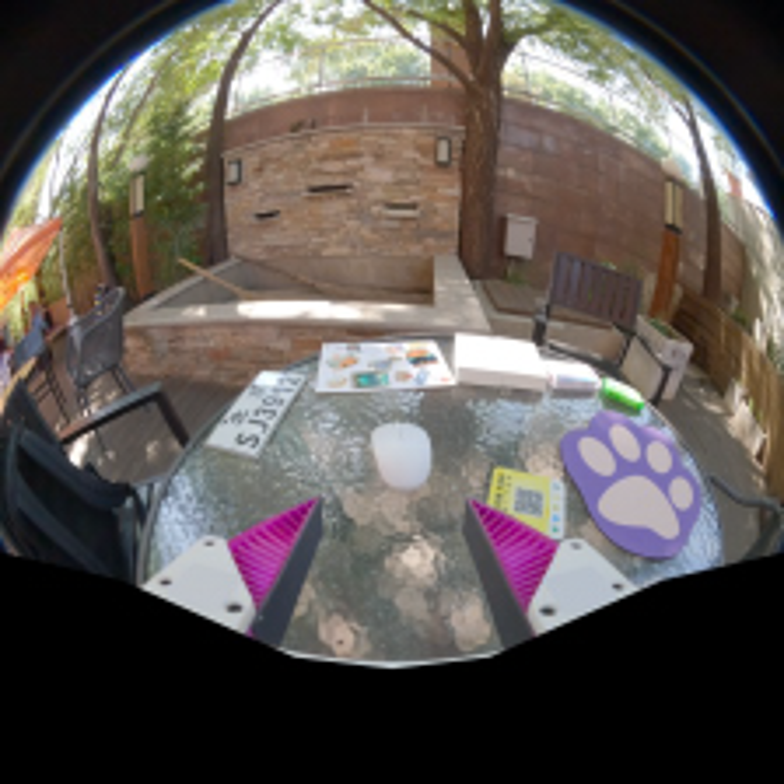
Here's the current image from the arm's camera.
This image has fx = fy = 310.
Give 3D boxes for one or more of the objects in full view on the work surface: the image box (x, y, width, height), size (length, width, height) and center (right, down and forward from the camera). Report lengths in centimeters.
1. white computer mouse: [371, 424, 59, 66]; [7.5, 6.1, 2.9]; [1.0, 6.9, 32.7] cm

